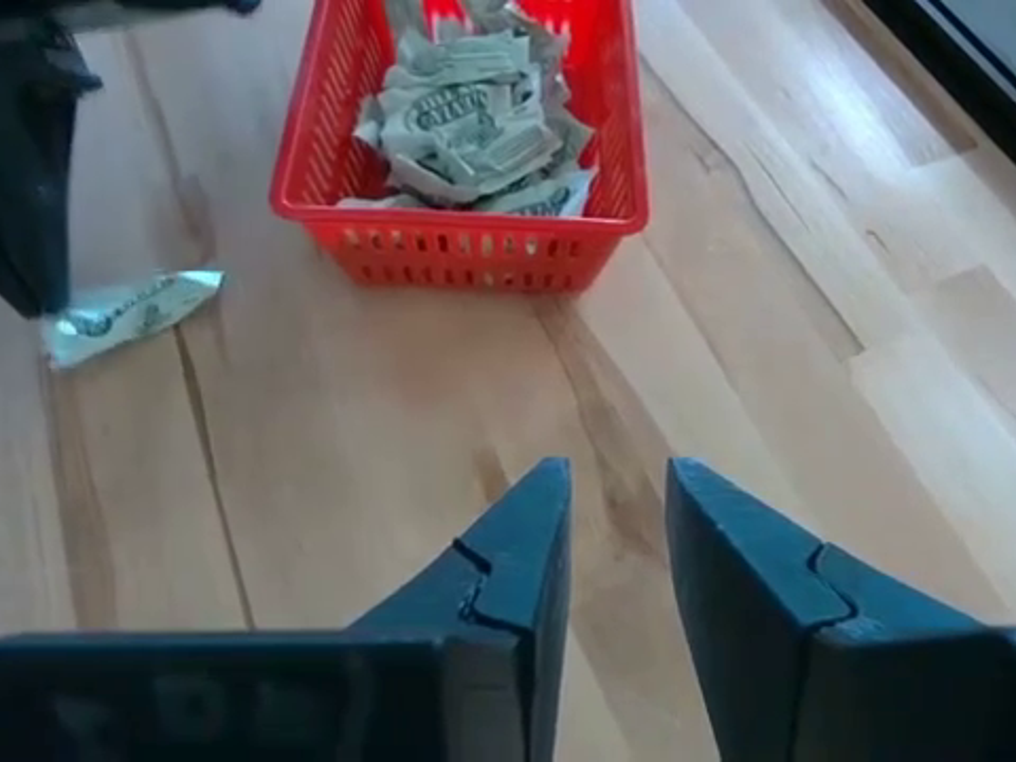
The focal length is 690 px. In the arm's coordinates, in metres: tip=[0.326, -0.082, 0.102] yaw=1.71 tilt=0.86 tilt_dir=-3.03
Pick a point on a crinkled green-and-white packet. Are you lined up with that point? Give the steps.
Crinkled green-and-white packet: at (121, 314)
Spot straight below the gripper: (590, 617)
Error right in the image ≈ -0.161 m
Error up in the image ≈ 0.095 m
Image right, in the arm's axes = (cos(yaw), sin(yaw)) = (cos(1.71), sin(1.71)) = (-0.139, 0.990)
Image up, in the arm's axes = (-sin(yaw), cos(yaw)) = (-0.990, -0.139)
Move = error right × image right + error up × image up = -0.161 × (-0.139, 0.990) + 0.095 × (-0.990, -0.139) = (-0.072, -0.173) m
New position = tip + move = (0.326, -0.082) + (-0.072, -0.173) = (0.254, -0.255) m
Length of the move = √((-0.072)² + (-0.173)²) = 0.187 m
Lined up (within 0.02 m)? 0.187 ≥ 0.02, so no
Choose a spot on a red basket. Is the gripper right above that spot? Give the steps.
Red basket: at (466, 250)
Spot straight below the gripper: (590, 617)
Error right in the image ≈ -0.042 m
Error up in the image ≈ 0.108 m
Image right, in the arm's axes = (cos(yaw), sin(yaw)) = (cos(1.71), sin(1.71)) = (-0.139, 0.990)
Image up, in the arm's axes = (-sin(yaw), cos(yaw)) = (-0.990, -0.139)
Move = error right × image right + error up × image up = -0.042 × (-0.139, 0.990) + 0.108 × (-0.990, -0.139) = (-0.101, -0.057) m
New position = tip + move = (0.326, -0.082) + (-0.101, -0.057) = (0.225, -0.139) m
Length of the move = √((-0.101)² + (-0.057)²) = 0.116 m
Lined up (within 0.02 m)? 0.116 ≥ 0.02, so no
